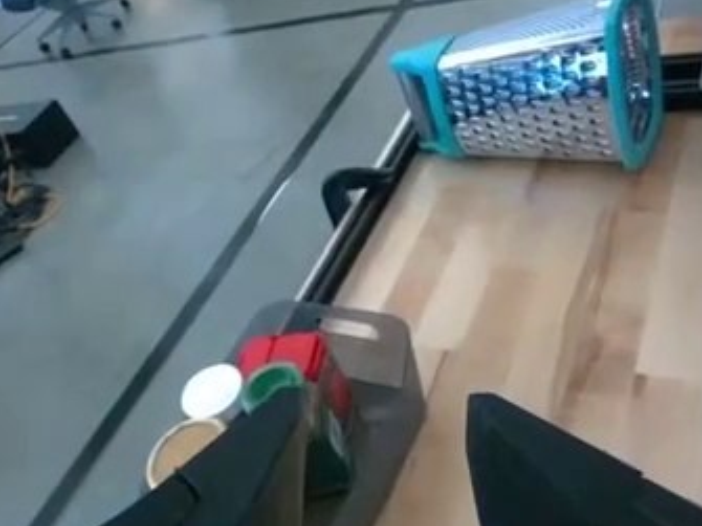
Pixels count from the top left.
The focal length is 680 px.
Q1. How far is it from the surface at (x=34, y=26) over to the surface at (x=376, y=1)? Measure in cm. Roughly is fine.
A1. ~302 cm

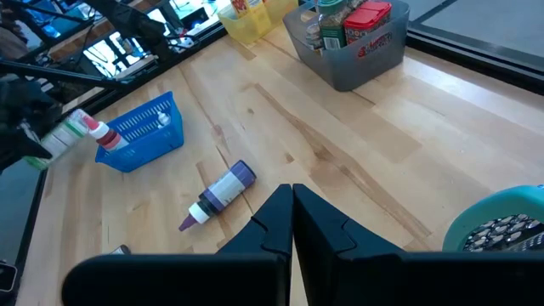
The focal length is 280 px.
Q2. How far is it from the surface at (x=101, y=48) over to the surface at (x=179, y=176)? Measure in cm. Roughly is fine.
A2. ~187 cm

